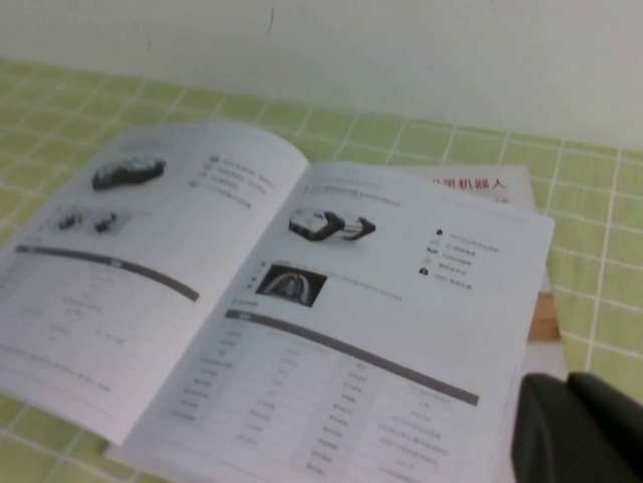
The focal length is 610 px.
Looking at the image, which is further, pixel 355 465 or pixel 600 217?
pixel 600 217

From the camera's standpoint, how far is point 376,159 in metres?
0.57

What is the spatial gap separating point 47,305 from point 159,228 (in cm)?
9.7

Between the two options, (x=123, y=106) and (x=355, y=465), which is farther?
(x=123, y=106)

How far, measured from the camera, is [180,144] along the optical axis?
0.56 metres

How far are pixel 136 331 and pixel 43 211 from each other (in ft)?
0.61

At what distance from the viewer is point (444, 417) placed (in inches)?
14.98

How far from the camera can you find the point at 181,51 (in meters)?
0.64

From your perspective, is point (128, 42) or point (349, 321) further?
point (128, 42)

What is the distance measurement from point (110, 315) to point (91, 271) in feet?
0.15

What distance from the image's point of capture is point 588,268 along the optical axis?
465mm

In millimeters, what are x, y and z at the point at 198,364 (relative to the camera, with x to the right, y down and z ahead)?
(-80, 73, 403)

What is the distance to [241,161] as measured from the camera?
0.53 m

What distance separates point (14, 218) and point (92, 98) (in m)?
0.19

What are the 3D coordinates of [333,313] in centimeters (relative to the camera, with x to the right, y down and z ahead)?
(0.9, 4.1, 42.6)

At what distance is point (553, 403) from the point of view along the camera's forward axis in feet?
0.33

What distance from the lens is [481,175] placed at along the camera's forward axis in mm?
541

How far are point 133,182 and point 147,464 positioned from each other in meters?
0.25

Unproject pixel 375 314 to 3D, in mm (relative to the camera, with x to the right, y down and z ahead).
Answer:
(39, 42, 427)

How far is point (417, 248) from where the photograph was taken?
46.7 cm

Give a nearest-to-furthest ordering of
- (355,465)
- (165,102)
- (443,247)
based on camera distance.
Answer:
(355,465) → (443,247) → (165,102)

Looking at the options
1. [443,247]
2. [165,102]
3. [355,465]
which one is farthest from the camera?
[165,102]

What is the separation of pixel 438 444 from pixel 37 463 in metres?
0.25
